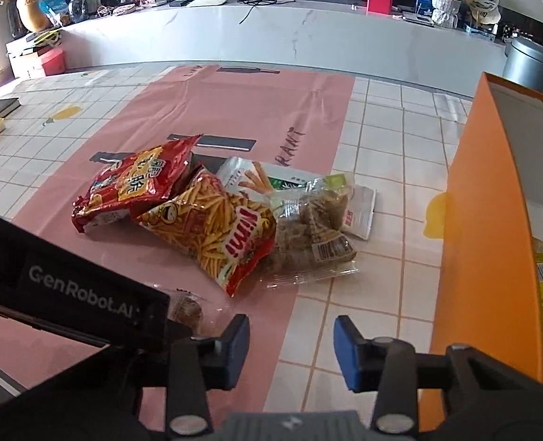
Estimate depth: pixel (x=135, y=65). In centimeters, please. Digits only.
177.7
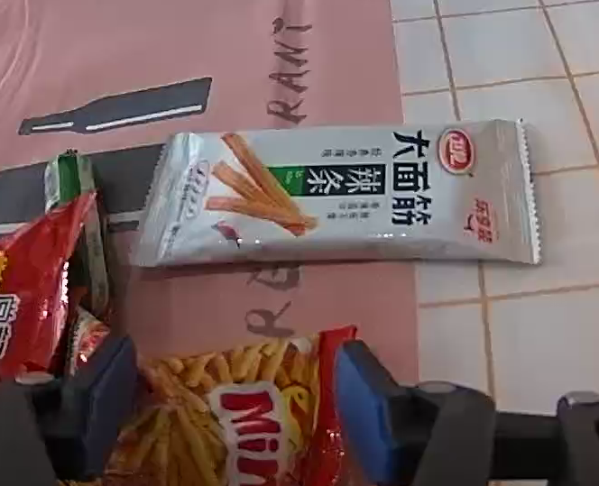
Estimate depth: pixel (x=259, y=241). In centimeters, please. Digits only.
22.3
